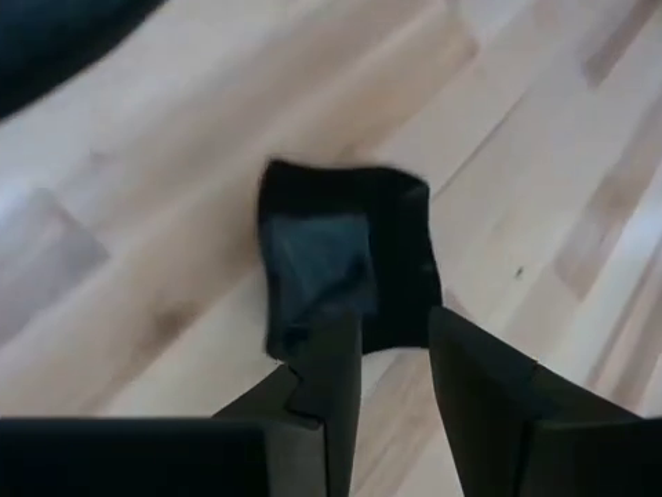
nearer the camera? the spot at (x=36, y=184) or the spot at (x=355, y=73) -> Of the spot at (x=36, y=184) and the spot at (x=355, y=73), nearest the camera position is the spot at (x=36, y=184).
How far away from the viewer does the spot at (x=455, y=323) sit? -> In camera coordinates, the spot at (x=455, y=323) has a depth of 9.3 cm.
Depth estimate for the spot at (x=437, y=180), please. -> The spot at (x=437, y=180) has a depth from the camera of 26.9 cm.
